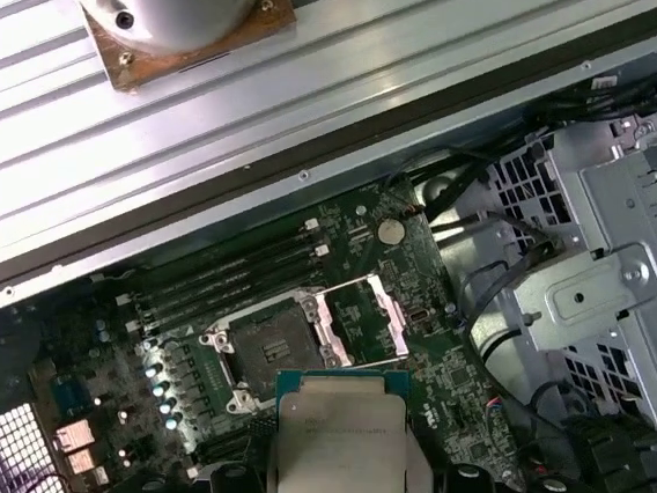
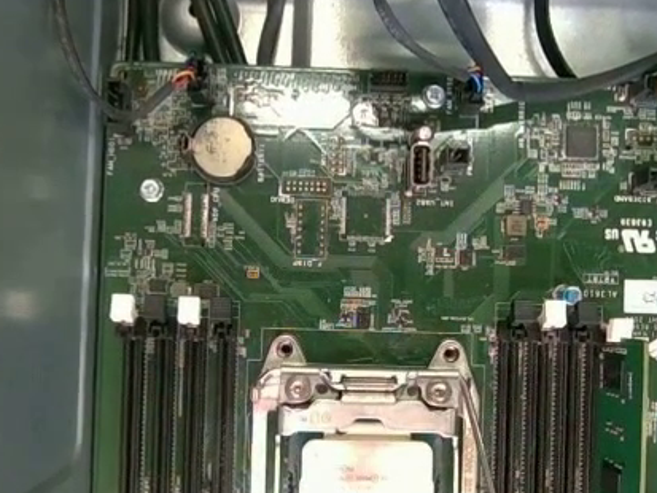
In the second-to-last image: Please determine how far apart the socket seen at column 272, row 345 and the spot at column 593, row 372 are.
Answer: 232 millimetres.
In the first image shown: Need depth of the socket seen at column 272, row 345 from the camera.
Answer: 343 millimetres.
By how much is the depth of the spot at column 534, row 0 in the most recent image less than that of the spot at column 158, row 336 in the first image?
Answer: 102 millimetres.
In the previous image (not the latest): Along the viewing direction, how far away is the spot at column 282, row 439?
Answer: 151 millimetres.
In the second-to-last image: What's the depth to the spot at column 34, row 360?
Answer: 310 millimetres.
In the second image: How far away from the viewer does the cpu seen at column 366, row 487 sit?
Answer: 197 millimetres.
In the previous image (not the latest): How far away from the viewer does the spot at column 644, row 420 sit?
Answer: 288 millimetres.
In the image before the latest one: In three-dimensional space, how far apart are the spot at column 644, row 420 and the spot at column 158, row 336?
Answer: 332 millimetres.
